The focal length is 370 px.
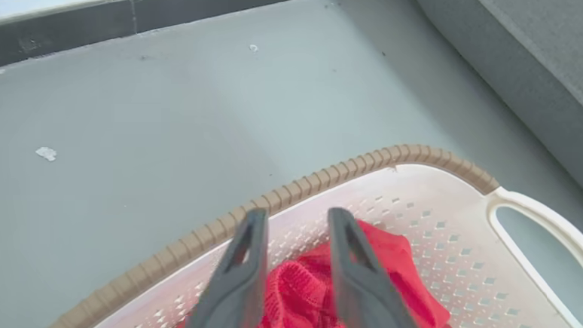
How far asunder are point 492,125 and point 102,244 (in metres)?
0.49

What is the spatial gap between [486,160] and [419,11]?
0.28 metres

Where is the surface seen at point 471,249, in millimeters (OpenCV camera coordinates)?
(127, 60, 252)

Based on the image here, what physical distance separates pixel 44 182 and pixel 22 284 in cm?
8.3

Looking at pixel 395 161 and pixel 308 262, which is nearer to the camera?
pixel 395 161

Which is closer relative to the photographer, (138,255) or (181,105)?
(138,255)

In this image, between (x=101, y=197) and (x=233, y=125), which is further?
(x=233, y=125)

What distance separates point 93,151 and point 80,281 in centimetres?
11.4

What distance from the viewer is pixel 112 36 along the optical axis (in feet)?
1.30

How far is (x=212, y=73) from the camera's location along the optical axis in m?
0.42

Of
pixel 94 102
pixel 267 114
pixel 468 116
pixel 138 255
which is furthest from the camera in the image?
pixel 468 116

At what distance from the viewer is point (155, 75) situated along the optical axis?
39.4 centimetres

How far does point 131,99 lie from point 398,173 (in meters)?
0.27

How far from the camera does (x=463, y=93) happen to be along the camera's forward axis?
52.5 centimetres

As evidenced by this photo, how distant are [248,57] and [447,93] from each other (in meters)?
0.28

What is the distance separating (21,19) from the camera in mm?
332

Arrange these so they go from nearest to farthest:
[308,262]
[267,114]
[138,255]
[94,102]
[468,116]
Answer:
1. [308,262]
2. [138,255]
3. [94,102]
4. [267,114]
5. [468,116]

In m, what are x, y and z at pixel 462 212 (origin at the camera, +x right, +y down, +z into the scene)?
(0.117, 0.033, 0.247)

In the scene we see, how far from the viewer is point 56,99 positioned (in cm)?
34.9

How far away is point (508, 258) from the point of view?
23.5cm

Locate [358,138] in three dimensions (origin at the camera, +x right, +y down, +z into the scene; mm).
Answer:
(79, -30, 434)

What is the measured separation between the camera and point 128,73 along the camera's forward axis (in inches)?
15.16

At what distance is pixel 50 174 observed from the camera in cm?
31.5
